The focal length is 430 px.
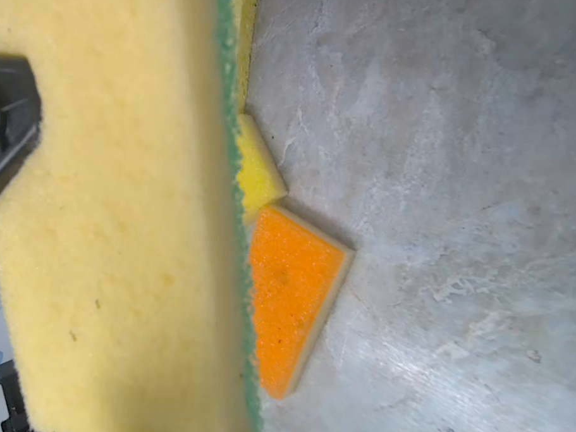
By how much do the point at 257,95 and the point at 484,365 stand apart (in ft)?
0.73

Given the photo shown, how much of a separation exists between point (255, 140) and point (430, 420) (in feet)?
0.66

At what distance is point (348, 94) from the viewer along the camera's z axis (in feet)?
0.99

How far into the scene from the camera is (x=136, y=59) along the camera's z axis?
2.81 inches

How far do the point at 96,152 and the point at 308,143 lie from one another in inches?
9.75

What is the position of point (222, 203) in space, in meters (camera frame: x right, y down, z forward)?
(-0.012, -0.002, 0.077)

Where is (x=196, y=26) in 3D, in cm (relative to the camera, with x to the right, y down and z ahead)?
(-1.5, -2.9, 6.9)

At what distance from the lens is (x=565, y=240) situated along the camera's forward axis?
237 mm

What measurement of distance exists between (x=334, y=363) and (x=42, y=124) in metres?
0.27

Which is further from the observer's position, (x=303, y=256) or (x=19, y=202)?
(x=303, y=256)

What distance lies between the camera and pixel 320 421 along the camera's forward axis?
31.8cm

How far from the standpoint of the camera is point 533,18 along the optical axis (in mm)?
244

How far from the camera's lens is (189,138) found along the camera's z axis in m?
0.07

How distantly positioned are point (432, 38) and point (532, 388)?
0.17m

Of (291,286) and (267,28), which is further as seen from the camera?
(267,28)

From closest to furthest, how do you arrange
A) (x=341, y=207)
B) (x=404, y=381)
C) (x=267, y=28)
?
(x=404, y=381) → (x=341, y=207) → (x=267, y=28)

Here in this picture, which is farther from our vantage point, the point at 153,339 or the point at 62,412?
the point at 62,412

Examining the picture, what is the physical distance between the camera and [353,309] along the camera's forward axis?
0.30 meters

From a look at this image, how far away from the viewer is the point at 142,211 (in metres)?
0.08

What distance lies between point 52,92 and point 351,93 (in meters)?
0.24

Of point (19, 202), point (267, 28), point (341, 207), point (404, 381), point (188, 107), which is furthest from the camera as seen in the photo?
point (267, 28)

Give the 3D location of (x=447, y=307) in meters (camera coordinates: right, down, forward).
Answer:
(0.082, 0.047, 0.266)

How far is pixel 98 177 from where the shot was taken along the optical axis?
82 millimetres
